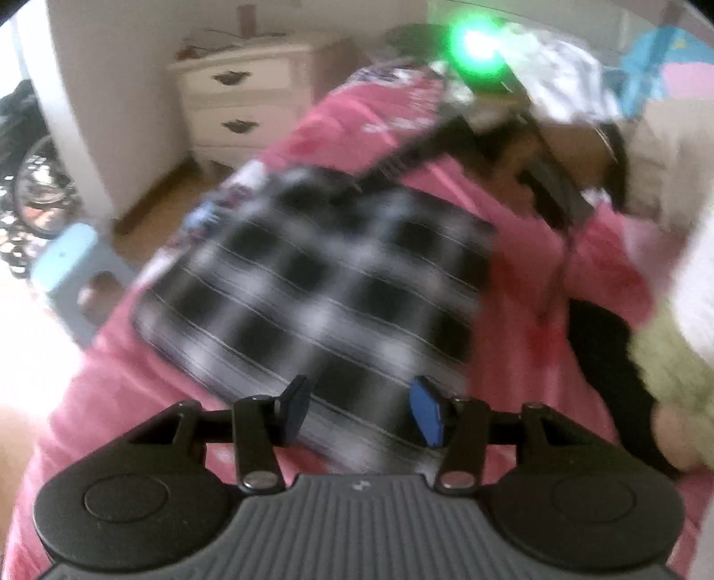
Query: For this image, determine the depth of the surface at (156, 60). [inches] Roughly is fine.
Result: 32 inches.
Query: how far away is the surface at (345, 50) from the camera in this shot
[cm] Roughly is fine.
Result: 89 centimeters.
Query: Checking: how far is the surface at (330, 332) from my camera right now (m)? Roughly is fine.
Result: 0.22 meters.
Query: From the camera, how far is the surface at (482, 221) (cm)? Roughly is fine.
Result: 29 centimeters.
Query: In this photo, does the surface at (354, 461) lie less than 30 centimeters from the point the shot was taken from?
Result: Yes.
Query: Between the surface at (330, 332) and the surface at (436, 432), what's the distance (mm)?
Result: 133 millimeters.
